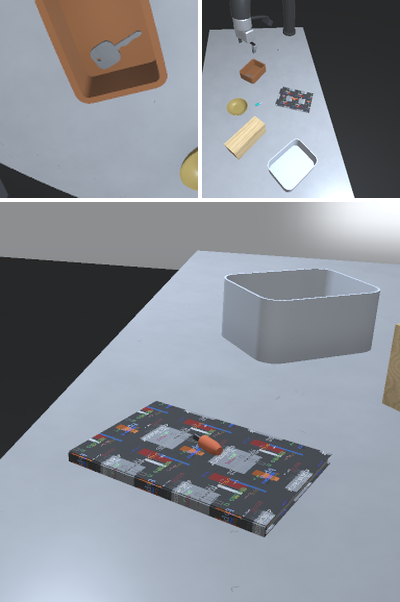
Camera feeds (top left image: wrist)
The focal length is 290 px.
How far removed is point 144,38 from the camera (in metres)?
0.288

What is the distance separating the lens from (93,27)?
0.940 ft

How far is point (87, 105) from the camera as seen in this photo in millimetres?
347

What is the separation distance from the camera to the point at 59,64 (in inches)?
12.50

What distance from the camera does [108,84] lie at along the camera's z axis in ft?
0.966

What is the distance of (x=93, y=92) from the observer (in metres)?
0.292
